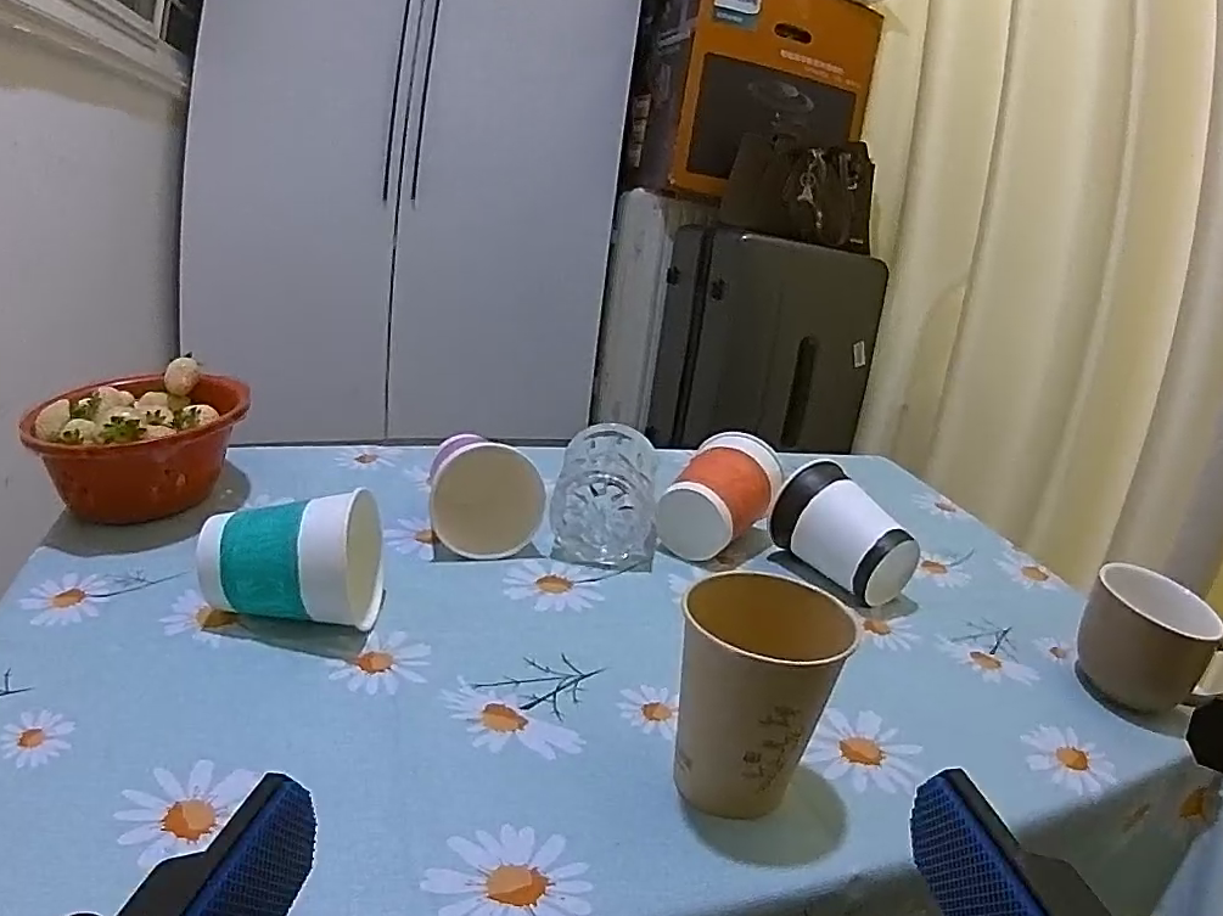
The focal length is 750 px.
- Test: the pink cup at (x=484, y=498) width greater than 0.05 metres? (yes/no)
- Yes.
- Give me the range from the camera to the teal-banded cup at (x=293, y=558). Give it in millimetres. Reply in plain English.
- The teal-banded cup at (x=293, y=558) sits 352 millimetres from the camera.
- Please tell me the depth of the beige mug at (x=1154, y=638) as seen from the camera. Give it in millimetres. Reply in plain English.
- The beige mug at (x=1154, y=638) lies at roughly 369 millimetres from the camera.
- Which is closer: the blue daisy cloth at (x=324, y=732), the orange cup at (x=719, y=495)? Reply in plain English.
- The nearer to the camera, of the blue daisy cloth at (x=324, y=732) and the orange cup at (x=719, y=495), is the blue daisy cloth.
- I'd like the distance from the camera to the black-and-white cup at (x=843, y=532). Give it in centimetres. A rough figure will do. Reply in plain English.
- Relative to the camera, the black-and-white cup at (x=843, y=532) sits at a depth of 48 centimetres.
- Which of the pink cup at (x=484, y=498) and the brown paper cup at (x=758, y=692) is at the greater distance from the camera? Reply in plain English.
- Comparing the brown paper cup at (x=758, y=692) and the pink cup at (x=484, y=498), the more distant object is the pink cup.
